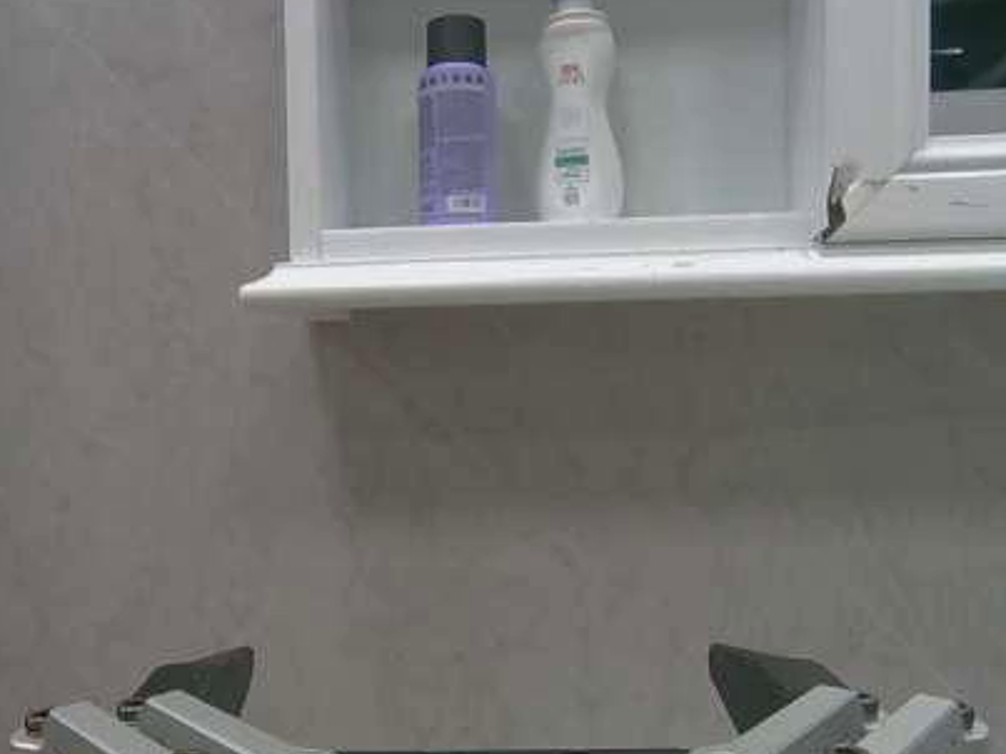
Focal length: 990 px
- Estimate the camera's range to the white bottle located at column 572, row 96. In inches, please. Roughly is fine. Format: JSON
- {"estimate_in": 21}
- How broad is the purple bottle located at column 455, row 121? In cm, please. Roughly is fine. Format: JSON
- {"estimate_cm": 5}
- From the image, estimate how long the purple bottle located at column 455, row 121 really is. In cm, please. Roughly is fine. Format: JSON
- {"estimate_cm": 12}
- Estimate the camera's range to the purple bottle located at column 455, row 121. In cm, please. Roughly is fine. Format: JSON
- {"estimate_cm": 55}
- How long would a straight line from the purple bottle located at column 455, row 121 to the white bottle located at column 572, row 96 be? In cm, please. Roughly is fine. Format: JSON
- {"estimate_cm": 7}
